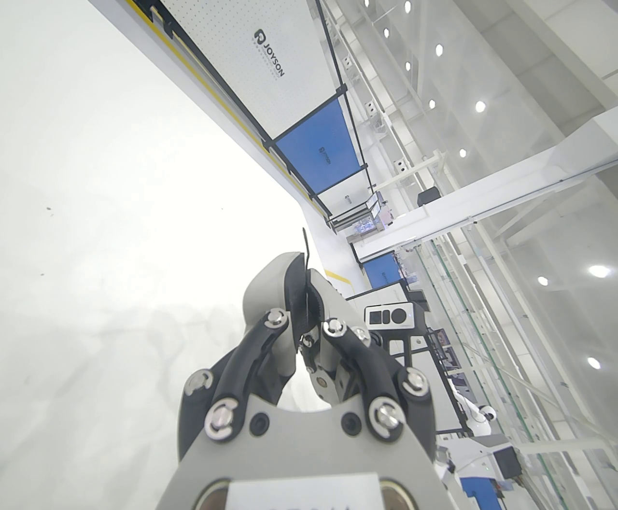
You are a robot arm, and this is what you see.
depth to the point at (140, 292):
19 cm
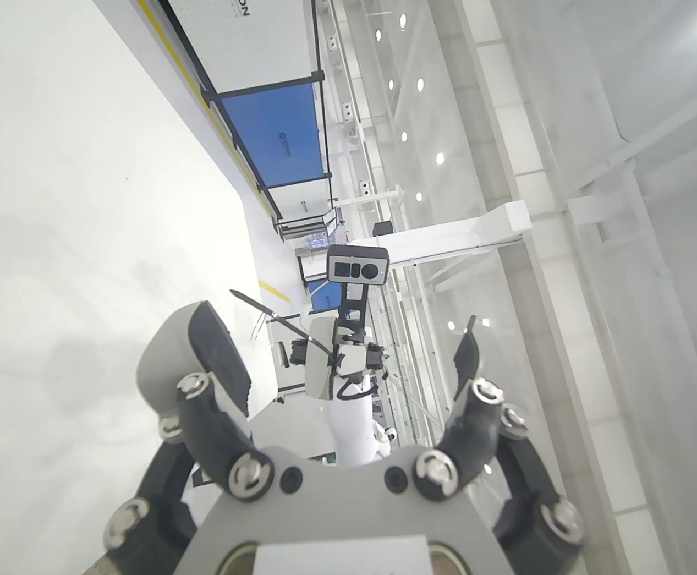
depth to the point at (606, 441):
213 cm
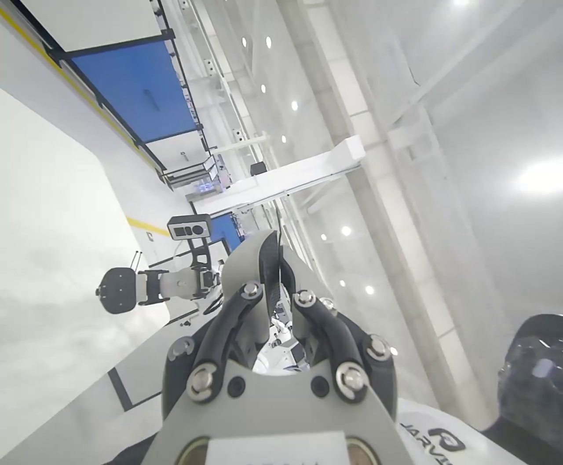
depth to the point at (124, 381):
104 cm
